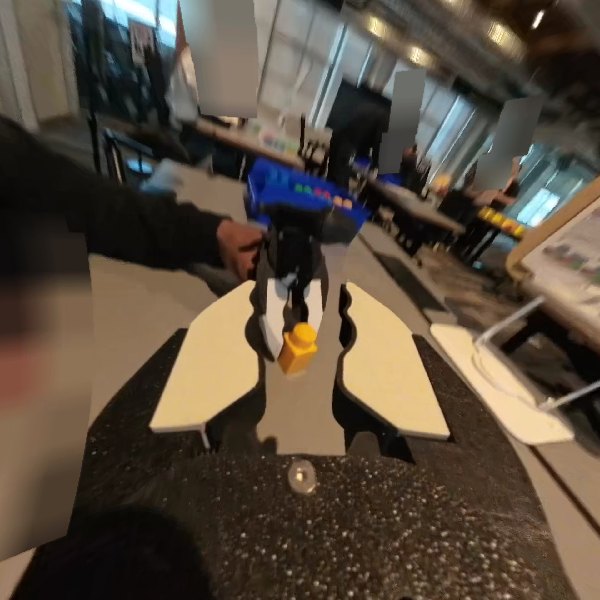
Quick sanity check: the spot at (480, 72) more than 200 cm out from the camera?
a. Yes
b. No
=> a
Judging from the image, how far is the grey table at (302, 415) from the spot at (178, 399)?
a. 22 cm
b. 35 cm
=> a
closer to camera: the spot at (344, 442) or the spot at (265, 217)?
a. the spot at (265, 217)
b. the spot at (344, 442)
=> b
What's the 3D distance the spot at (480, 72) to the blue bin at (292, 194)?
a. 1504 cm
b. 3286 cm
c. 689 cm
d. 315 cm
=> c
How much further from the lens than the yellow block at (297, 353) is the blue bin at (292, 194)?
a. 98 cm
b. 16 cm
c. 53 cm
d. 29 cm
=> d
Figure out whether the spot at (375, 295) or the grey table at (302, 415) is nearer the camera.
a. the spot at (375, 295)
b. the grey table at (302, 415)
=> b
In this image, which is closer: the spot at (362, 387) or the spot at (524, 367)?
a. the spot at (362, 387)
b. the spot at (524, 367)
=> a
